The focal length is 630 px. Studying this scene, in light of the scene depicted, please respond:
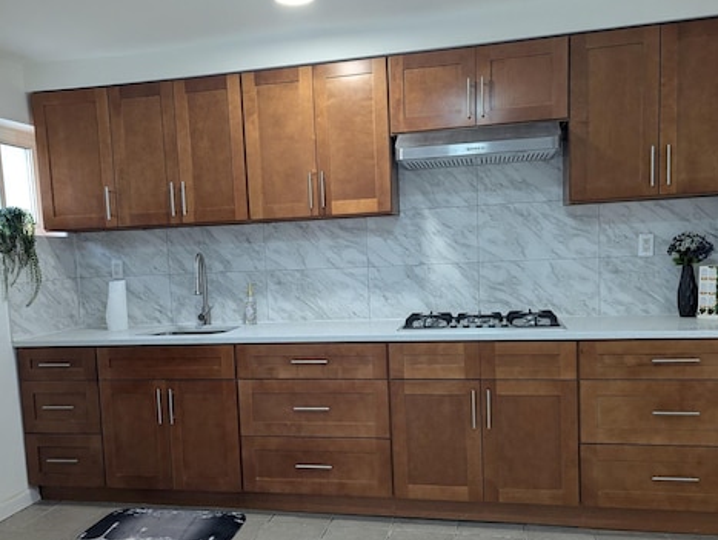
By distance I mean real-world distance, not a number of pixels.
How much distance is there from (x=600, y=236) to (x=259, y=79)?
6.13 feet

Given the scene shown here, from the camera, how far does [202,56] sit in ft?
10.6

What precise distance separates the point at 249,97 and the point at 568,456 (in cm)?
225

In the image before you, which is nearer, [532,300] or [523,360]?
[523,360]

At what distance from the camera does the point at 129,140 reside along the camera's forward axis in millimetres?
3312

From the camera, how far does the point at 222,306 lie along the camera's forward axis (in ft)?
11.9

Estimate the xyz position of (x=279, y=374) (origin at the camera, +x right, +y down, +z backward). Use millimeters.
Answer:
(-383, 500, -2998)

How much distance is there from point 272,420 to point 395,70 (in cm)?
176

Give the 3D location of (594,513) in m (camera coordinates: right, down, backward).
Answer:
(1.03, 1.07, -2.78)

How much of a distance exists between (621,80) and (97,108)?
2558mm

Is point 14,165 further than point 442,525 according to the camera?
Yes

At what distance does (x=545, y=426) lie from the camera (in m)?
2.77

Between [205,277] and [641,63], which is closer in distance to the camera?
[641,63]

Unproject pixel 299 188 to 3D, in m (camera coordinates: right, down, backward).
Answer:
(-0.30, -0.40, -3.17)

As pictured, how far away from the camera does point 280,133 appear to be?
10.4 ft

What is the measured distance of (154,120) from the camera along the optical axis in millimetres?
3281

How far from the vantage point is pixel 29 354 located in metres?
3.20

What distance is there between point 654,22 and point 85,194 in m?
2.85

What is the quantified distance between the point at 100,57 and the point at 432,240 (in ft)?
6.47

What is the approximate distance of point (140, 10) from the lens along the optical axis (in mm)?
2728

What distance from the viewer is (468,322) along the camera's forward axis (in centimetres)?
303
